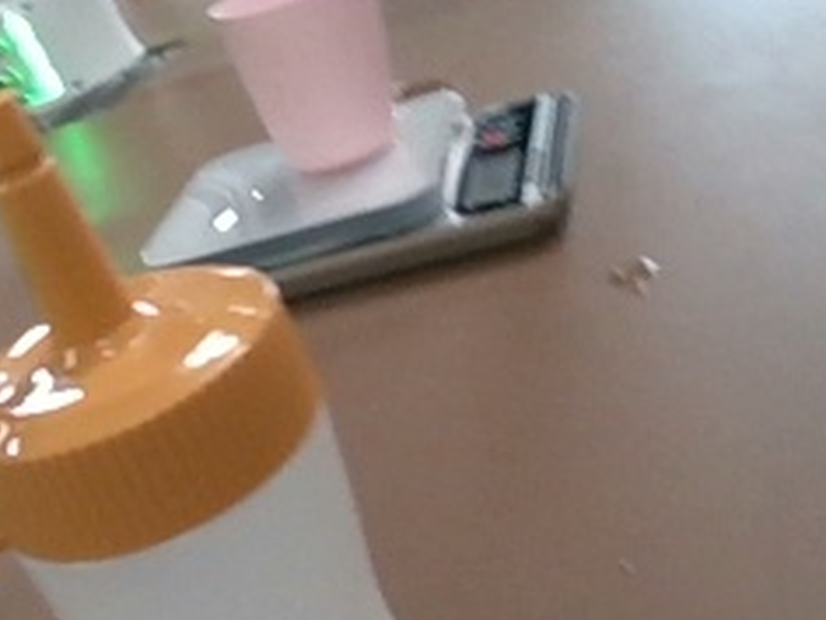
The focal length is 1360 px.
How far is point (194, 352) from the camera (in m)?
0.18
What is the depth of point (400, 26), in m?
1.00
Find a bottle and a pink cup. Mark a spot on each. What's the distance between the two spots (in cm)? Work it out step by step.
Bottle: pixel (145, 443), depth ~ 17.9 cm
Pink cup: pixel (302, 29), depth ~ 59.5 cm
Difference across the image ~ 18.2 cm
Depth difference = 59.5 - 17.9 = 41.6 cm
Straight-line distance = sqrt(difference across the image**2 + depth difference**2) = sqrt(18.2**2 + 41.6**2) = 45.4 cm
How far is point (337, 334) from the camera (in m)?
0.57
